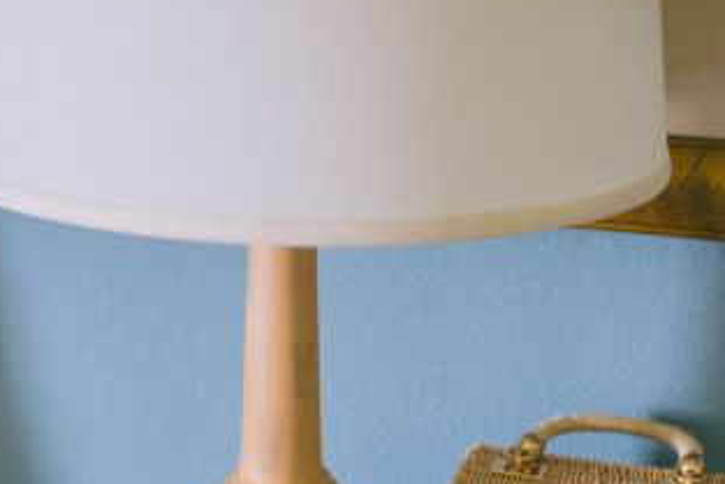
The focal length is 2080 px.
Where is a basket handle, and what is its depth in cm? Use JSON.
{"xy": [614, 424], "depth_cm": 150.2}
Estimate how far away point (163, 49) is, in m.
1.127
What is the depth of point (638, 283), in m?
1.552
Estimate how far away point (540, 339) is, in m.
1.590
